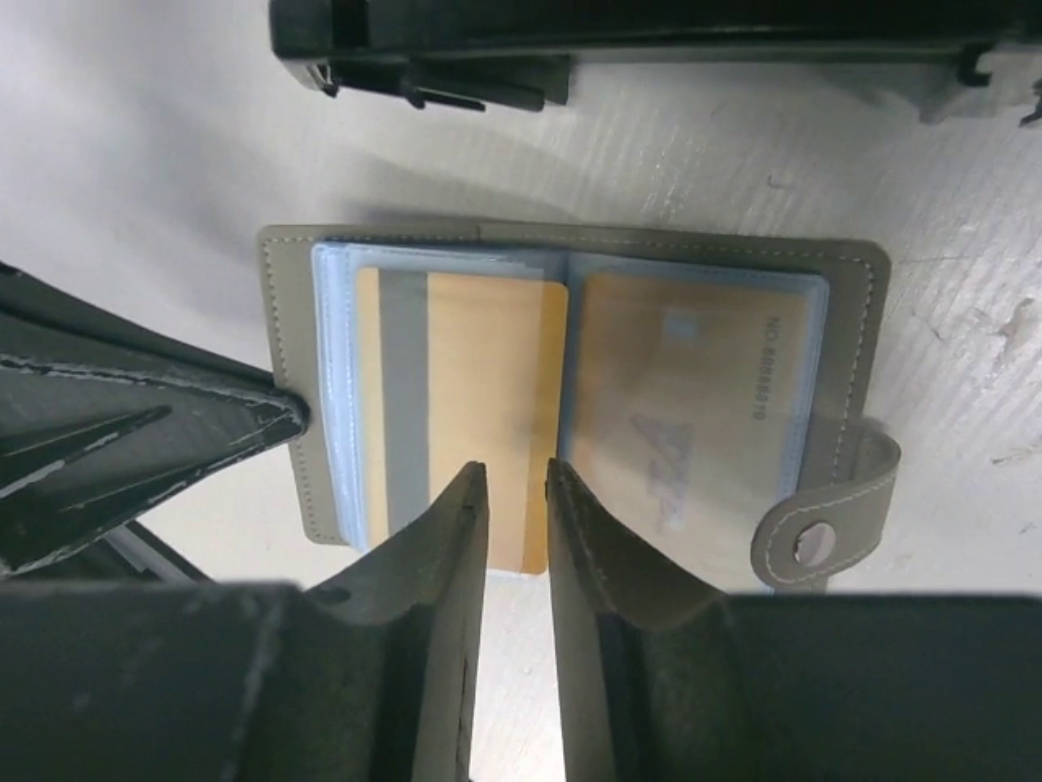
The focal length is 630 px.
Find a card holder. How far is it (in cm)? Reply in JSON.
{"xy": [826, 528], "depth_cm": 12.8}
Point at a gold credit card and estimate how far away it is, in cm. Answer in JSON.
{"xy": [689, 424], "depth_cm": 16.6}
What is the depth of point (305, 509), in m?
0.204
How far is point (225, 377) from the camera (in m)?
0.172
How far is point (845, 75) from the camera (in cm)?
13.5
